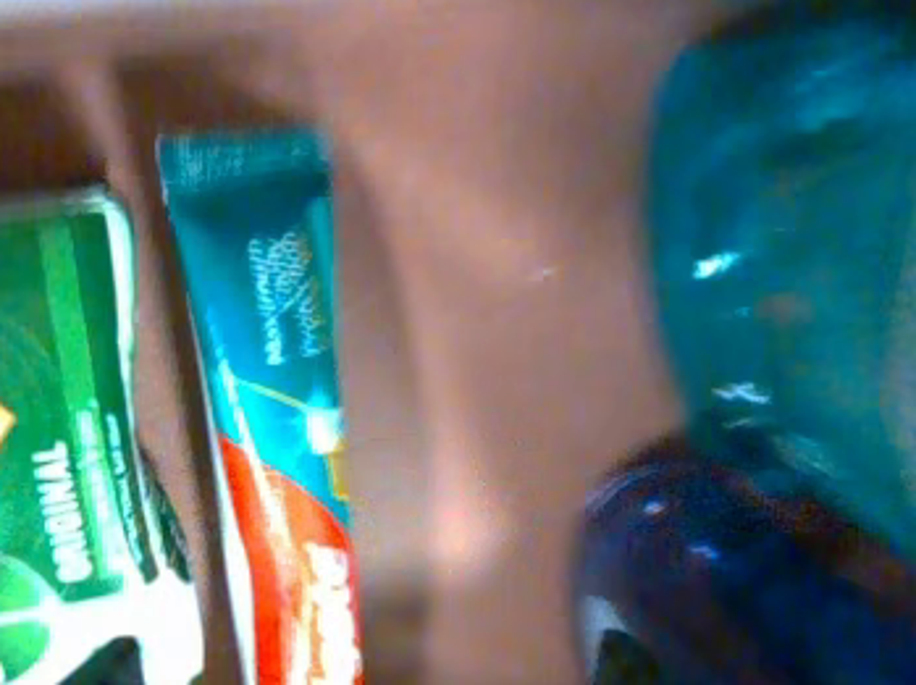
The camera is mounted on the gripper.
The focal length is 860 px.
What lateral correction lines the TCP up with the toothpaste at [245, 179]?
2.0 centimeters left.
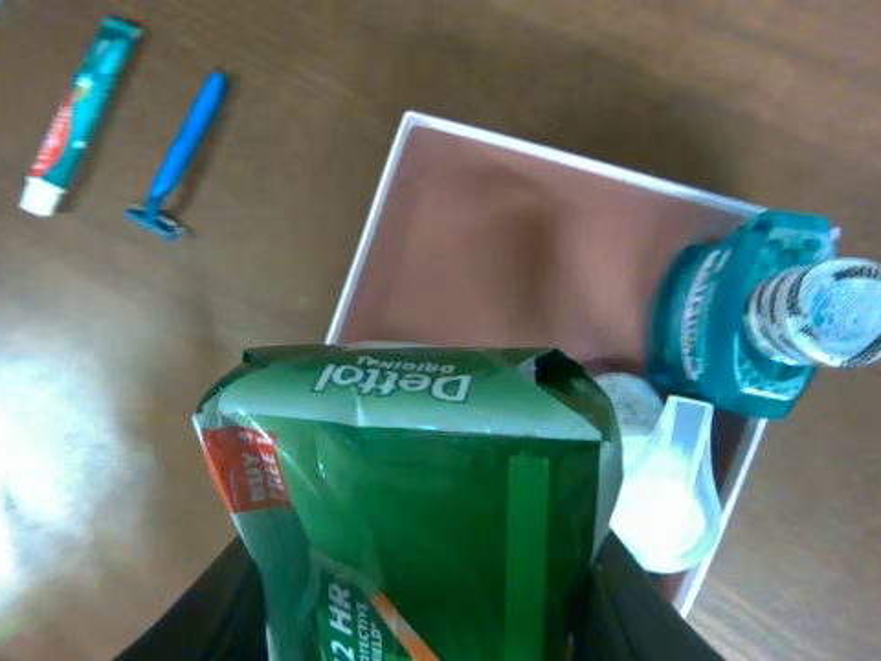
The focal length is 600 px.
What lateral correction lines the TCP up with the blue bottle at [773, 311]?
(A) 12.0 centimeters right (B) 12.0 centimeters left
(A) 12.0 centimeters right
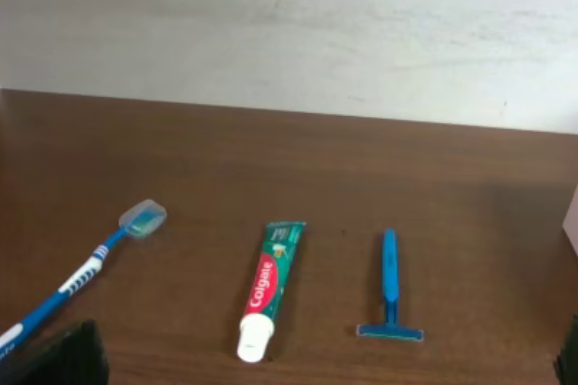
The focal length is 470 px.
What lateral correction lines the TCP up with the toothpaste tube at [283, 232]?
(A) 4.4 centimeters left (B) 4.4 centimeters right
(A) 4.4 centimeters left
